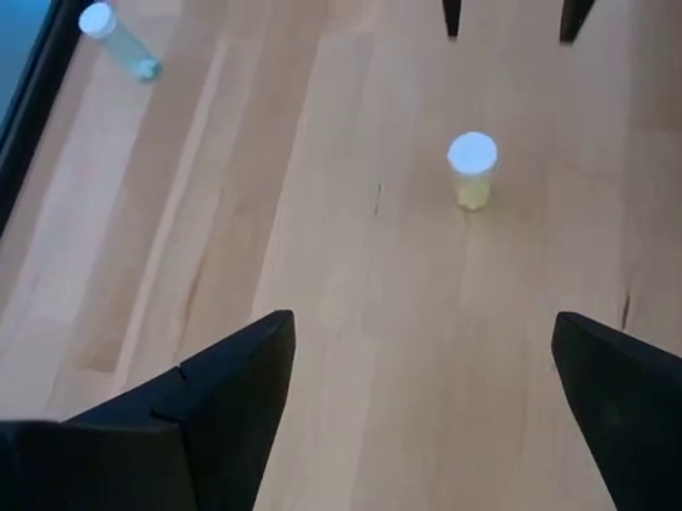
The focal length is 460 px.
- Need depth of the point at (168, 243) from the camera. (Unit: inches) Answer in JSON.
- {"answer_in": 14.2}
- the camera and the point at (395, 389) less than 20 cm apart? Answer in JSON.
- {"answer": false}
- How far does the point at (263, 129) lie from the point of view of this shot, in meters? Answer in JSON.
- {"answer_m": 0.368}
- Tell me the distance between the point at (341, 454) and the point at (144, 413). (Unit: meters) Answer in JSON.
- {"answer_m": 0.243}
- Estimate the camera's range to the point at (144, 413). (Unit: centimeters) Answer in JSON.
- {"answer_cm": 6.4}
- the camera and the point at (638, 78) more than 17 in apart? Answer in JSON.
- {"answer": false}
